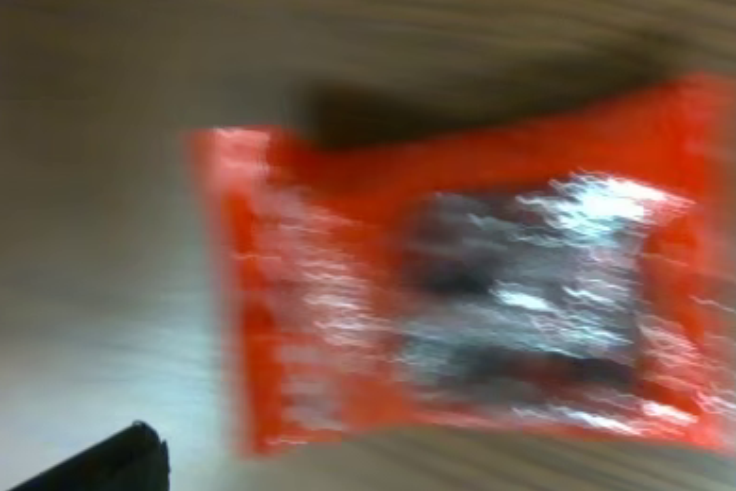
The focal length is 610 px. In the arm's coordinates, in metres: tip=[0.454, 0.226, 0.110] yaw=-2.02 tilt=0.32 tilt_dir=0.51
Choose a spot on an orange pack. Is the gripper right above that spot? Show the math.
Orange pack: at (482, 274)
Going straight down, the gripper lands at: (538, 288)
Offset right in the picture ≈ -0.017 m
Offset up in the picture ≈ 0.003 m
Picture right, in the arm's axes = (cos(yaw), sin(yaw)) = (cos(-2.02), sin(-2.02)) = (-0.434, -0.901)
Picture up, in the arm's axes = (-sin(yaw), cos(yaw)) = (0.901, -0.434)
Move = offset right * picture right + offset up * picture up = -0.017 * (-0.434, -0.901) + 0.003 * (0.901, -0.434) = (0.010, 0.014) m
Target = tip + move = (0.454, 0.226) + (0.010, 0.014) = (0.464, 0.240) m
Length of the move = sqrt(0.010^2 + 0.014^2) = 0.017 m
Lined up (within 0.02 m)? 0.017 < 0.02, so yes
